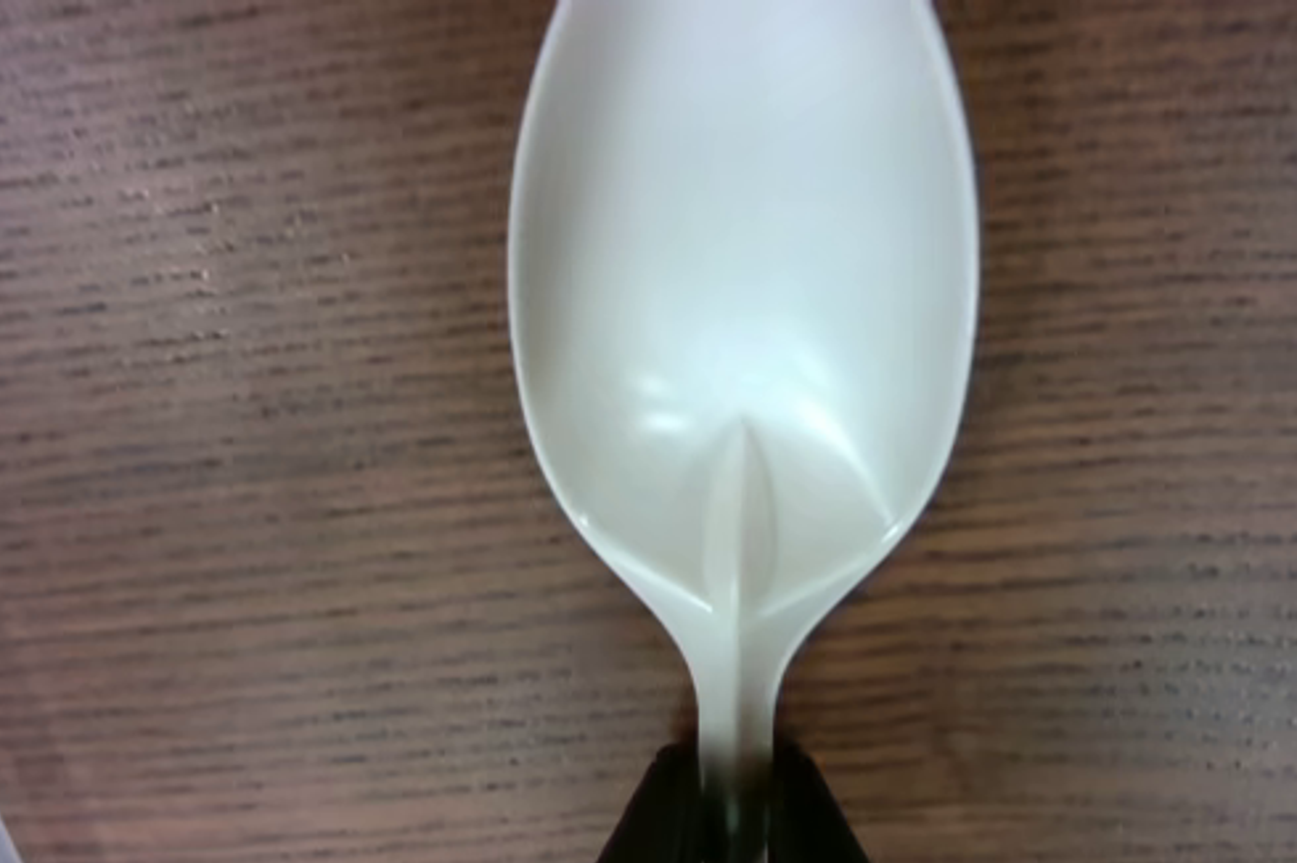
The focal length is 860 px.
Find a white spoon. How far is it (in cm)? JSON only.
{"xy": [745, 252], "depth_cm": 7.5}
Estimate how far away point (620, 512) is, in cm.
8.3
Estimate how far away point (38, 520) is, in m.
0.09
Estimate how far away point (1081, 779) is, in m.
0.09
